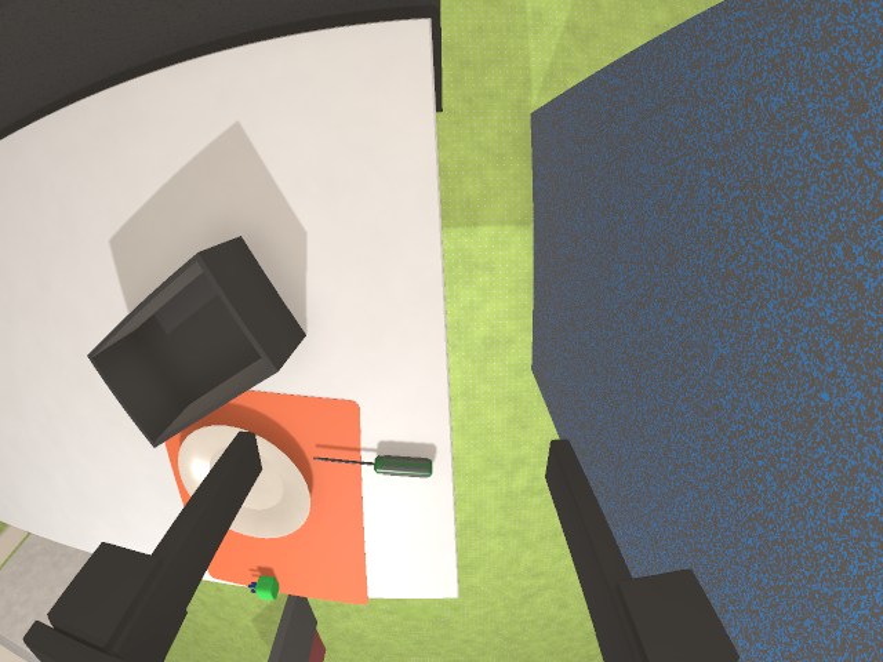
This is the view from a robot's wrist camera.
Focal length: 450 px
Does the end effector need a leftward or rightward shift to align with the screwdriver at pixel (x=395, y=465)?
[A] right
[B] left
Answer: B
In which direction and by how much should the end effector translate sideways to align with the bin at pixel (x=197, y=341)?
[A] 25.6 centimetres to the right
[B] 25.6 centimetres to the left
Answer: B
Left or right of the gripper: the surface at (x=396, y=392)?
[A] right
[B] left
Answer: B
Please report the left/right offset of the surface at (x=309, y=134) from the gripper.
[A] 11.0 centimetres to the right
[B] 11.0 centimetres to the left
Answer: B
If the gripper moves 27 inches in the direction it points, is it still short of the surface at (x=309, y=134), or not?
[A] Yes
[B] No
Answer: B
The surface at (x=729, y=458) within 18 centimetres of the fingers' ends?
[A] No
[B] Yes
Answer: A
